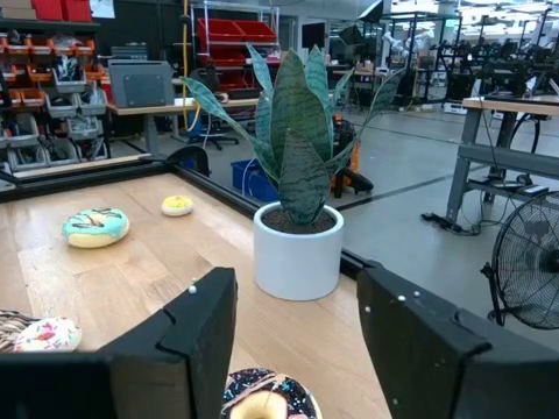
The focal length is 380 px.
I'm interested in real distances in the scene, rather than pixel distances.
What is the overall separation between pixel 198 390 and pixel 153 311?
1.068 ft

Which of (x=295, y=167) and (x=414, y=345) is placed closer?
(x=414, y=345)

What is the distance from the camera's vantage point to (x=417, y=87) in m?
5.93

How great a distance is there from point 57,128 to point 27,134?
0.17m

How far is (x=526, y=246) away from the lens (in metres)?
1.50

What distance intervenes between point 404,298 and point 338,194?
302.6 cm

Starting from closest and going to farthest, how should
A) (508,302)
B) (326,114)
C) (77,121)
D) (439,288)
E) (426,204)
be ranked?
1. (326,114)
2. (508,302)
3. (439,288)
4. (77,121)
5. (426,204)

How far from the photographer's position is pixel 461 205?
2580 millimetres

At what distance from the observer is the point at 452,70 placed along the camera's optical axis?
5471mm

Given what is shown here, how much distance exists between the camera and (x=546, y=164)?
2.13 m

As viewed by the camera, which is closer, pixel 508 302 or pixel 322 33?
pixel 508 302

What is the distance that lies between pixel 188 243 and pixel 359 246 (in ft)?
6.22

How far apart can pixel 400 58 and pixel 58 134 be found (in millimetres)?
4766

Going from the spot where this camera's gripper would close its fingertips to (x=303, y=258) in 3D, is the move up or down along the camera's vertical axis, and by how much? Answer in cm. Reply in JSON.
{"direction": "down", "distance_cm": 2.8}

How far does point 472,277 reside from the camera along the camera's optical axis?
6.522ft

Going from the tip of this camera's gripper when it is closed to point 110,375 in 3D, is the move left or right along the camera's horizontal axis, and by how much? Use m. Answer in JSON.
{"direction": "left", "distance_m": 0.021}

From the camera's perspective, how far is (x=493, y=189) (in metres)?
2.42

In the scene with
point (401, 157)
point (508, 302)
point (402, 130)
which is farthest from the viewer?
point (402, 130)

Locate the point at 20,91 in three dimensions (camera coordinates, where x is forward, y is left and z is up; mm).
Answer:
(1965, 1394, 636)

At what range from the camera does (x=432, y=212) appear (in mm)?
2777

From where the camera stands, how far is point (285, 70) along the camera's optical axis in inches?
10.56

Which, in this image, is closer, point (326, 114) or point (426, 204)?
point (326, 114)

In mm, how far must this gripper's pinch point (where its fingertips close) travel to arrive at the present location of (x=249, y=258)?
358

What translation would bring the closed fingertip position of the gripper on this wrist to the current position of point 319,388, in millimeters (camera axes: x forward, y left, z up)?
(176, -25, -115)

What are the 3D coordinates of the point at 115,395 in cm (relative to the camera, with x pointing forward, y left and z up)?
(3.5, 1.6, -1.8)

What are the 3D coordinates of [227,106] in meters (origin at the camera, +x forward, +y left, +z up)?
(2.556, 0.353, 0.695)

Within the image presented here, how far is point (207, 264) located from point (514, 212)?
1442 millimetres
